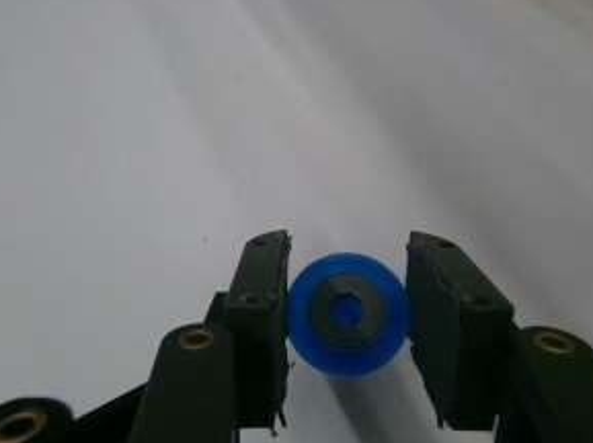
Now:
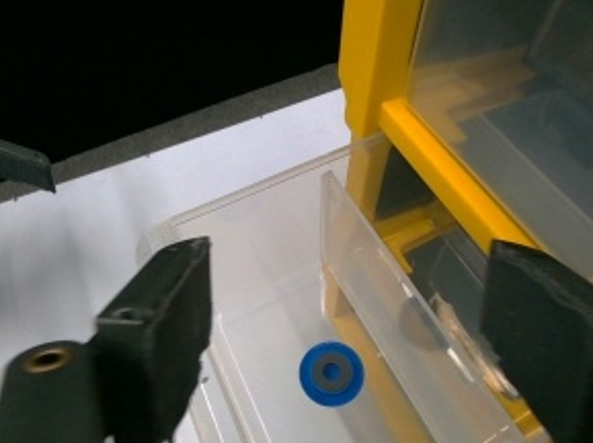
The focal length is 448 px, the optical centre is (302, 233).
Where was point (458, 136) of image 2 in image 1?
out of view
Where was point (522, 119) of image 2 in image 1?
out of view
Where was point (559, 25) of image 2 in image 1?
out of view
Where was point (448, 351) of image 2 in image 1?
out of view
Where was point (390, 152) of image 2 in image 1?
out of view
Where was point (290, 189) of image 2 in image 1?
out of view
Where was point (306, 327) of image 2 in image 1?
out of view
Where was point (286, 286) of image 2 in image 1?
out of view
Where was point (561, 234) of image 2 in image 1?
out of view
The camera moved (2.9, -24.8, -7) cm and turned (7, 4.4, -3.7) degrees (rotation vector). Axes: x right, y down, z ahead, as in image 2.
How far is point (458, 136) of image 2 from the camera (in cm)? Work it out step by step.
Same point in image 1: out of view, so can't triangulate
Depth ~ 14.2 cm
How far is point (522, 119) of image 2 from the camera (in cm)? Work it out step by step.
Same point in image 1: out of view, so can't triangulate
Depth ~ 11.8 cm
